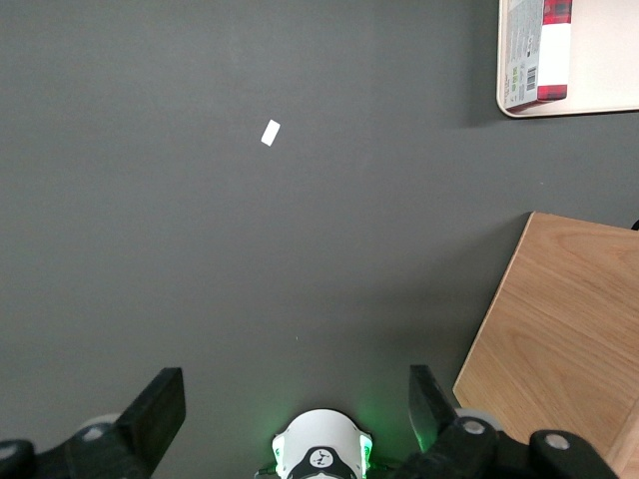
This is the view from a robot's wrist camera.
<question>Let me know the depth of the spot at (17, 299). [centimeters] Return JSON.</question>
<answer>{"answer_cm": 67.4}</answer>
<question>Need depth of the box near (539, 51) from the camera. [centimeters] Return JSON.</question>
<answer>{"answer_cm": 49.9}</answer>
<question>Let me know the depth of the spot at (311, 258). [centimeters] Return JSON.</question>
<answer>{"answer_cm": 65.7}</answer>
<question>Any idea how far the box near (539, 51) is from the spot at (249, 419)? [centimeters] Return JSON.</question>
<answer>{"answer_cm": 75.0}</answer>
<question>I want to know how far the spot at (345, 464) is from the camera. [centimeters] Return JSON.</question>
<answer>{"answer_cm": 62.8}</answer>
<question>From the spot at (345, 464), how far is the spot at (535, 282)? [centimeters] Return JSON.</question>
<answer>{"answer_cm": 41.3}</answer>
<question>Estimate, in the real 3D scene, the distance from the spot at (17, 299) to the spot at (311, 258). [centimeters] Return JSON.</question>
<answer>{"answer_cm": 52.0}</answer>
